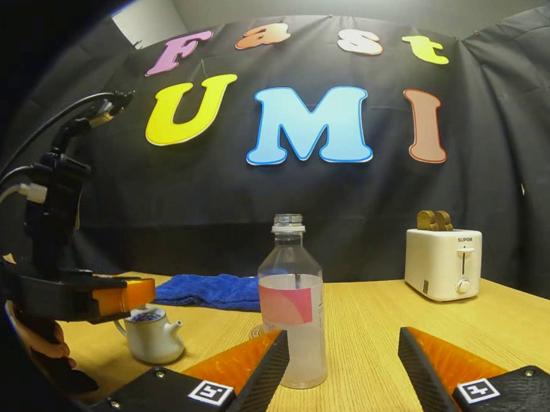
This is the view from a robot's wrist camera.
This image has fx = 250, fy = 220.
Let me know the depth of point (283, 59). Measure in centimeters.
74.9 cm
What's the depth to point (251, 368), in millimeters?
88 mm
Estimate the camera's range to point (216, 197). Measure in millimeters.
734 mm
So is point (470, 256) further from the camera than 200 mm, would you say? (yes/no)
yes
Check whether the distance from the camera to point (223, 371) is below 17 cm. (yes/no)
yes
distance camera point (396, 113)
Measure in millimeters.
632 mm
